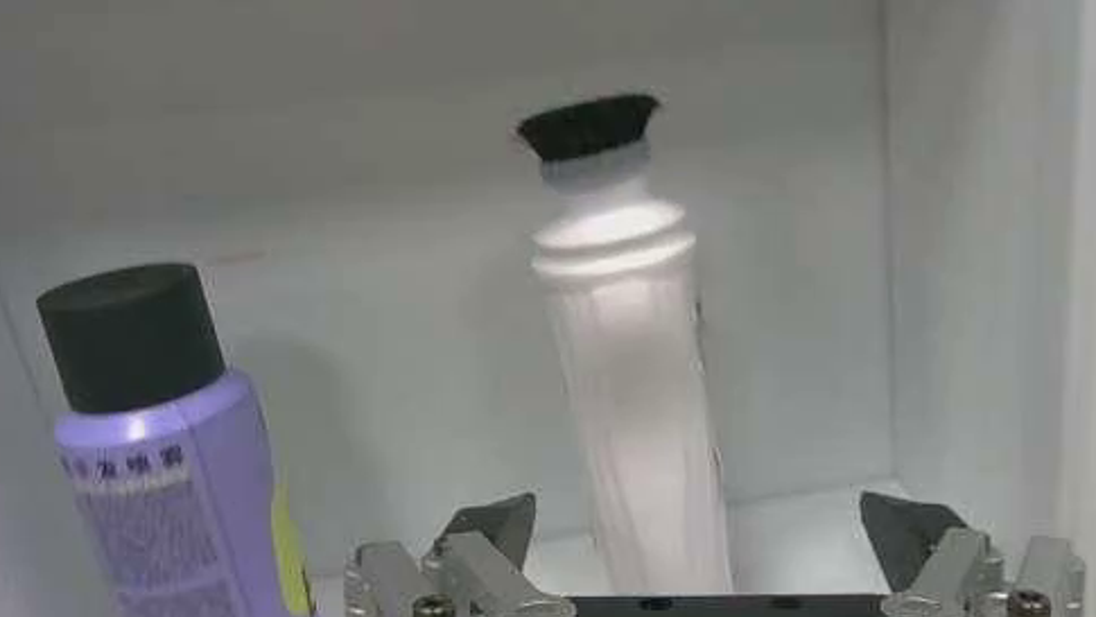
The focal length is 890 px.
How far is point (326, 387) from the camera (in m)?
0.28
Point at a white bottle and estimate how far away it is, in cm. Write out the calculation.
Pixel: (624, 374)
Edges: (562, 354), (699, 339)
Size in the image = √((699 - 562)² + (354 - 339)²) = 138 px
Real size ≈ 3.3 cm
Distance from the camera = focal length · real size / size in the image = 890 · 3.3 / 138 = 21.3 cm
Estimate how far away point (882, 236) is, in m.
0.29
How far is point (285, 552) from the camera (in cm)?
22.8
